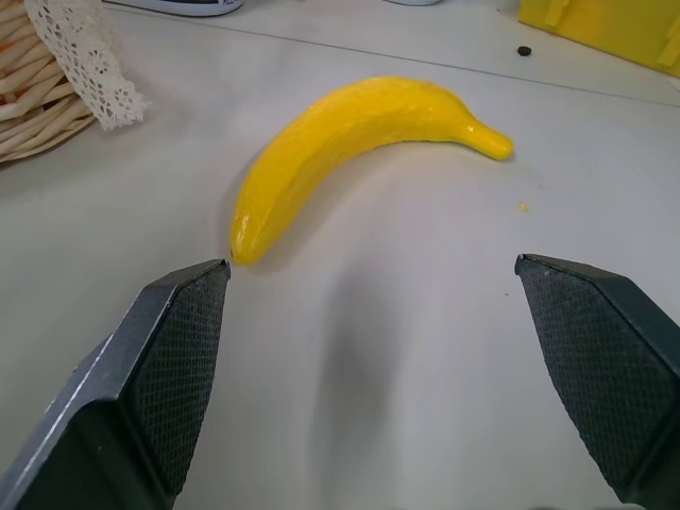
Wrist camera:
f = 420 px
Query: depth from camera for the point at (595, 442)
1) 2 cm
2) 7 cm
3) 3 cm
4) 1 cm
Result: 2
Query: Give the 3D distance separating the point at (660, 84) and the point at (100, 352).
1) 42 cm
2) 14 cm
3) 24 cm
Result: 1
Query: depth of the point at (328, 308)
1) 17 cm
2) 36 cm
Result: 1
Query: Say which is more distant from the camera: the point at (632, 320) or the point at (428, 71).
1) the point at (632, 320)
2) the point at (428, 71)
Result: 2
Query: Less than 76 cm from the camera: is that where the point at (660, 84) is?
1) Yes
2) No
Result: 1
